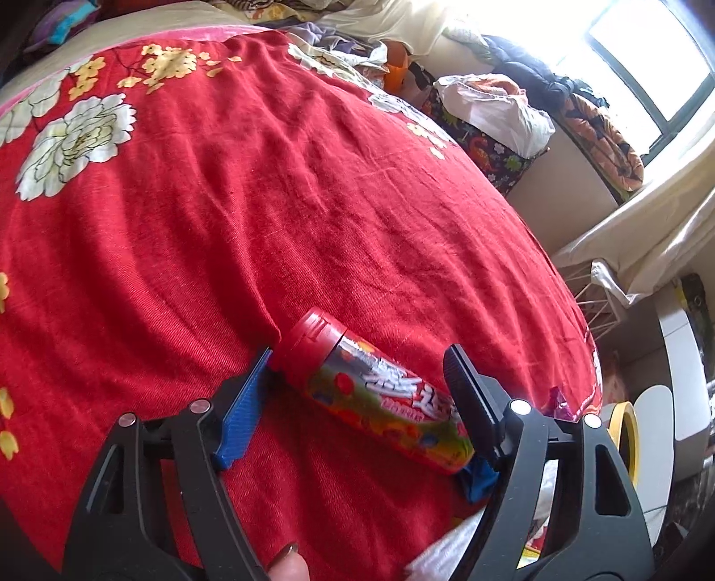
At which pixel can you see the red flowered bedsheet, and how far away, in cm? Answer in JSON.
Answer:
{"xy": [268, 179], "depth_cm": 14.5}

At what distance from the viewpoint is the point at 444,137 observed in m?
0.292

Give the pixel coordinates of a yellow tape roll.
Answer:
(628, 429)

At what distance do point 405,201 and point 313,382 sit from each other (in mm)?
140

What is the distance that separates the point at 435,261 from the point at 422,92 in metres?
1.412

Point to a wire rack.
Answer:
(595,300)

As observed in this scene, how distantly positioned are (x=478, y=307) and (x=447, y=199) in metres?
0.093

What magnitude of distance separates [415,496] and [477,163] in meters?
1.043

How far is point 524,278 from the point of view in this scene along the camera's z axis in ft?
0.669

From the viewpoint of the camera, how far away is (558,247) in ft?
3.748

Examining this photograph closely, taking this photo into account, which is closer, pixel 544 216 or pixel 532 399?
pixel 532 399

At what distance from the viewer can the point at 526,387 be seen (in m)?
0.145

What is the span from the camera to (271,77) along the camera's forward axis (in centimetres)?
20.7

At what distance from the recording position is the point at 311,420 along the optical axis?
0.313 feet

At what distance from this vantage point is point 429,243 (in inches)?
6.77

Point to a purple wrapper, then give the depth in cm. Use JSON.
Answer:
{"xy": [559, 402], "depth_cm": 12.5}

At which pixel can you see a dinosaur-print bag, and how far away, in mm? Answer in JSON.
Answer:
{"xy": [492, 157], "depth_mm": 831}

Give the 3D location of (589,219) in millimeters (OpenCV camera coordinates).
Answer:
(1133, -316, 958)

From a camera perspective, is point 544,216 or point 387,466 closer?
point 387,466

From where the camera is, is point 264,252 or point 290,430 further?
point 264,252

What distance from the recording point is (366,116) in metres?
0.224

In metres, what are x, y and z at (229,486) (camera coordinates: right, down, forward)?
(-0.044, 0.071, 0.069)

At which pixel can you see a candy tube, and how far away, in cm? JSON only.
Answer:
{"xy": [380, 398], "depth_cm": 9.1}
